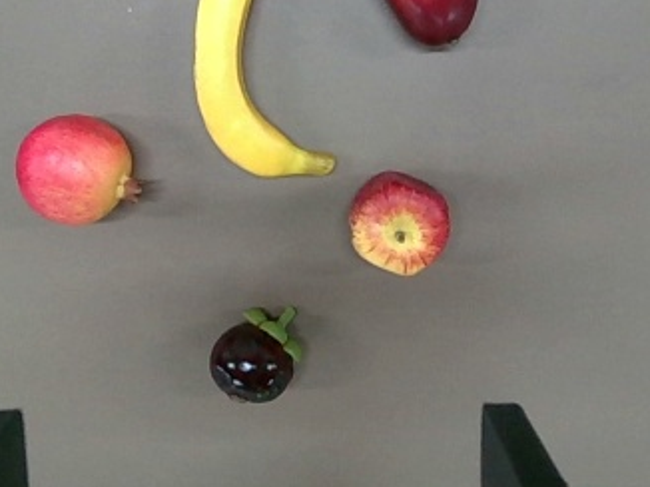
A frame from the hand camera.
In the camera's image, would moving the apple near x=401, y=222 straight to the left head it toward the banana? yes
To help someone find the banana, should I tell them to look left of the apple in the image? yes
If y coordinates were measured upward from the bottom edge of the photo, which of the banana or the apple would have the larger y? the banana
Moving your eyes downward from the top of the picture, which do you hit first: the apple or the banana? the banana
